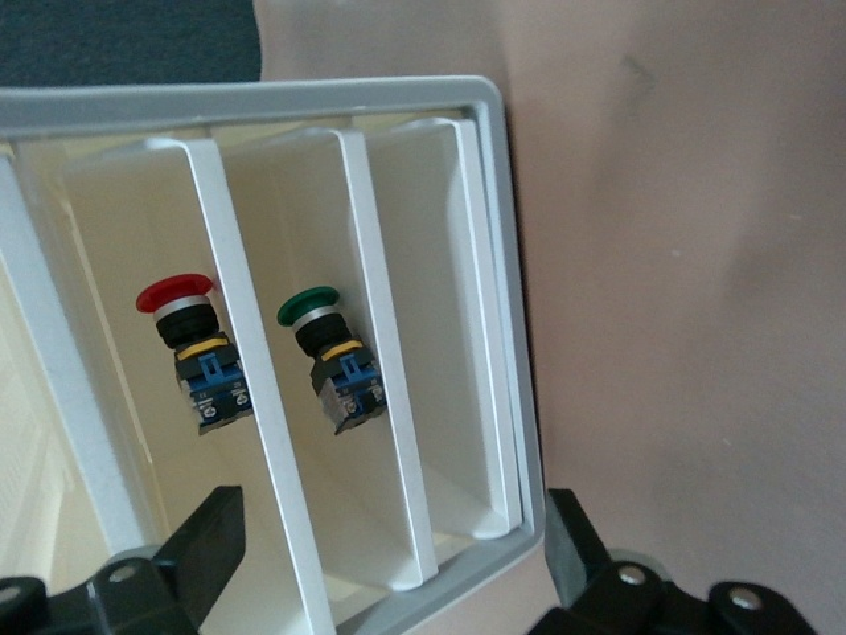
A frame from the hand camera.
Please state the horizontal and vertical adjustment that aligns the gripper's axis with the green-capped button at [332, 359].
4.1 centimetres to the left, 3.3 centimetres up.
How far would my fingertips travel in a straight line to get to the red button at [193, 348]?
15.1 centimetres.
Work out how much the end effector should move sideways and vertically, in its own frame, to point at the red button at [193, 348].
10.8 centimetres to the left, 4.1 centimetres up.
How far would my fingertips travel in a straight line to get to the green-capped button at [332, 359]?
12.6 centimetres.
